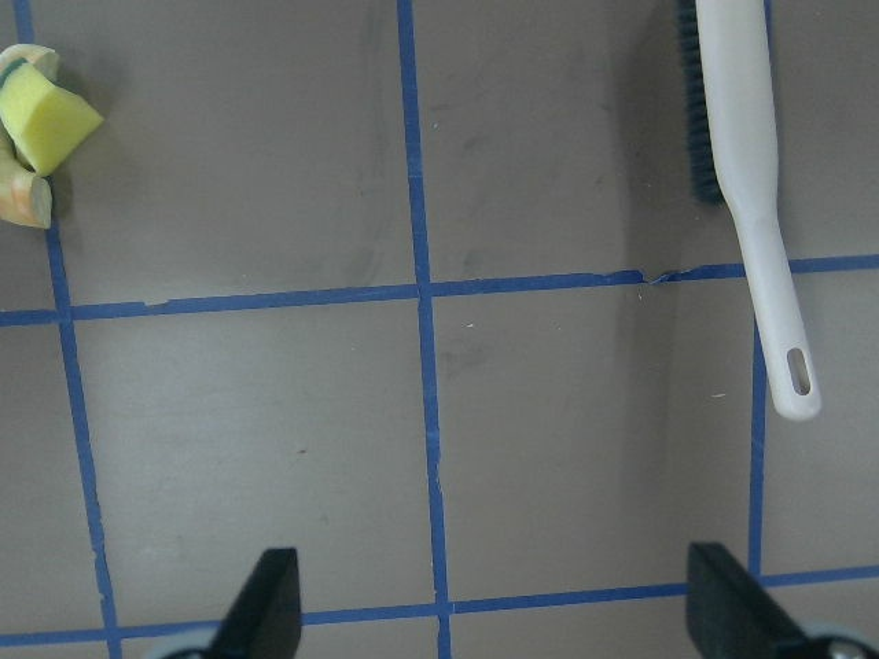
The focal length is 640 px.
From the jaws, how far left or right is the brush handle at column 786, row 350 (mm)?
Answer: About 188 mm right, I think.
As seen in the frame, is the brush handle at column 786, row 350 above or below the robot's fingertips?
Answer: The brush handle at column 786, row 350 appears above the robot's fingertips in the frame.
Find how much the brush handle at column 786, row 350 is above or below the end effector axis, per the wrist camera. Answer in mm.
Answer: Target offset 26 mm up.
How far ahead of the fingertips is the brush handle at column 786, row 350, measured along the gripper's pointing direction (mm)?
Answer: Looks like 213 mm.
